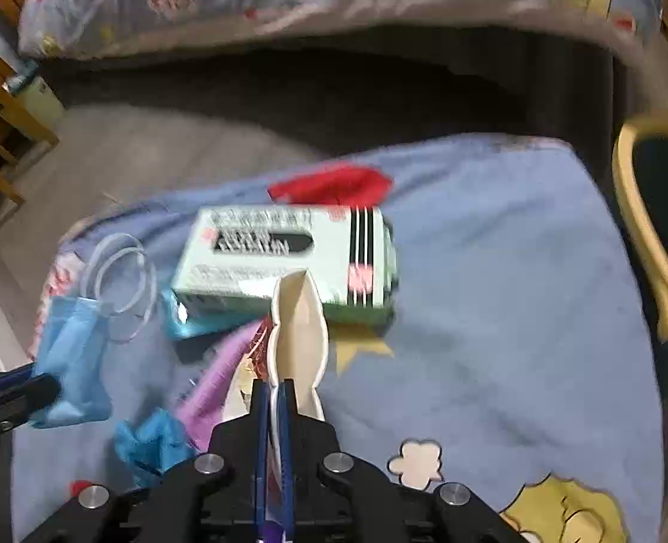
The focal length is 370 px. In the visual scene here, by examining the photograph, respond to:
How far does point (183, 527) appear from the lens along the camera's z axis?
0.051 metres

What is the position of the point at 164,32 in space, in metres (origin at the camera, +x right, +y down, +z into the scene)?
(-0.349, -0.554, 0.636)

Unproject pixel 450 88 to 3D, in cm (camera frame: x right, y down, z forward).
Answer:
(24.9, -37.2, 66.3)

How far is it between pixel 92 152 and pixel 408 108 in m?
0.839

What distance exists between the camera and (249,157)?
66.5 centimetres

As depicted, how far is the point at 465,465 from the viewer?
17.5 centimetres

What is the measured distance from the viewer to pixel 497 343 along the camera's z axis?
0.204 meters

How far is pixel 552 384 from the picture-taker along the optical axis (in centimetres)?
18.4

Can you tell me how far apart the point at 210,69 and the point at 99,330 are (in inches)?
38.08

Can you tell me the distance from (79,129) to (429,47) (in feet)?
3.681

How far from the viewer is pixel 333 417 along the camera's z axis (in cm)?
20.4

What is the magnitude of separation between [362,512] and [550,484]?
0.556ft

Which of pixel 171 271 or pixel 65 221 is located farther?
pixel 65 221

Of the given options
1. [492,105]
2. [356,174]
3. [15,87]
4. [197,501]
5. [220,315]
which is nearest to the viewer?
[197,501]

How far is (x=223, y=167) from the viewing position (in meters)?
0.670

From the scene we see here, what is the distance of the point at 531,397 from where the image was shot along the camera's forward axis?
184mm

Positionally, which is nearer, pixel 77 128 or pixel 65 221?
pixel 65 221

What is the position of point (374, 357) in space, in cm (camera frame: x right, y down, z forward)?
(2.5, 5.1, 21.6)

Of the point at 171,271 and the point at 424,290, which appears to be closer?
the point at 424,290

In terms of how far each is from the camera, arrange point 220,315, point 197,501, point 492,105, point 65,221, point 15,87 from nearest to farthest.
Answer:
1. point 197,501
2. point 220,315
3. point 492,105
4. point 65,221
5. point 15,87

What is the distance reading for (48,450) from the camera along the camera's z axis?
0.680ft

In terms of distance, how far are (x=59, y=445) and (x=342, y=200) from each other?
11.74 inches

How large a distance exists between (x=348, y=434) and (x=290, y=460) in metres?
0.129
